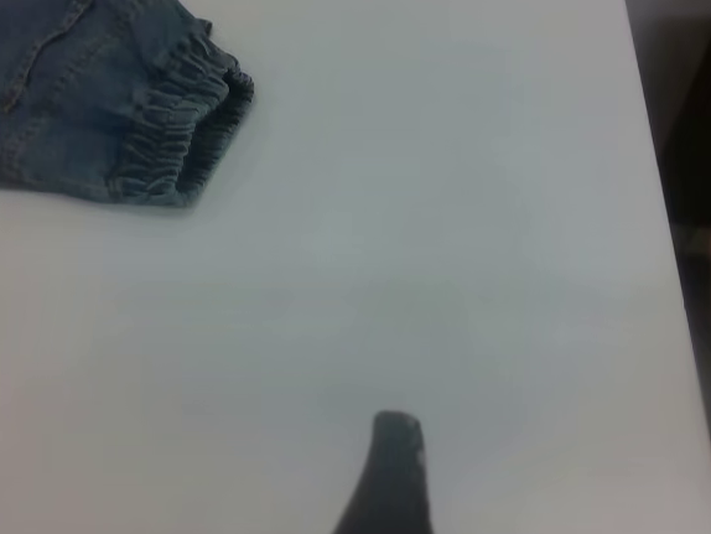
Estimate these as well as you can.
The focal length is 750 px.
farther object (point (432, 166) | point (94, 374)) ... Point (432, 166).
depth reading for point (507, 29) ... 60.2 cm.
depth reading for point (344, 335) ... 45.2 cm.
direct distance point (344, 335)–point (94, 374) ... 14.7 cm.
